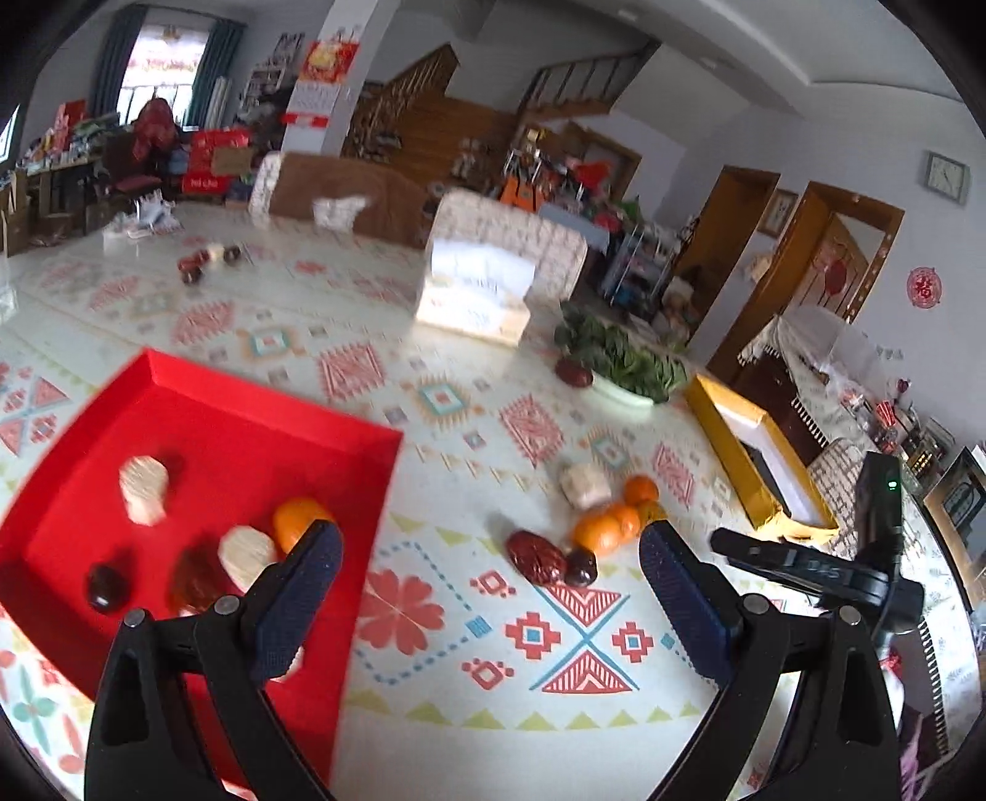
Input: If the robot kept only the right half of the image, would the part of the red tray at (x=238, y=446) still be visible?
Output: No
Input: Is a right pan the correct fix for the yellow box at (x=744, y=426) being off-centre?
Output: Yes
Input: Suppose a camera move to centre the red tray at (x=238, y=446) is too large. Which side of centre will the red tray at (x=238, y=446) end up on, right or left?
Output: Right
